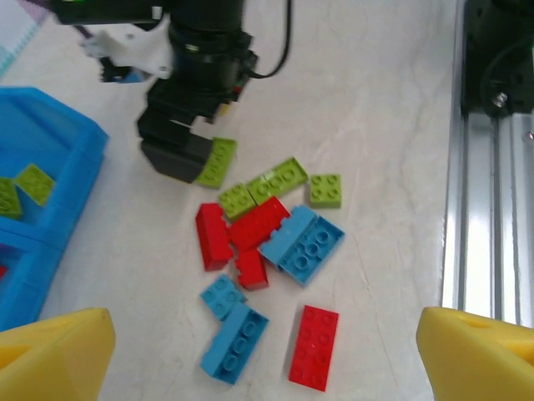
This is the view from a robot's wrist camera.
Is the blue tray located at (43,133) left or right of the gripper, and by how much in inches? Tell me briefly.
Answer:
Just about 11 inches left.
Is the gripper going to be short of the red lego located at (312,355) even after moving 7.5 inches in the direction it points?
Answer:
No.
right of the claw: the red lego located at (312,355)?
Answer:
Yes.
Camera view: the small blue brick located at (221,296) left or right of the gripper? Tell me briefly.
Answer:
I'm going with left.
As viewed from the wrist camera, by how much is the red lego located at (312,355) above or below the gripper's line in inches? Tell me briefly.
Answer:
That's 6 inches down, gripper frame.
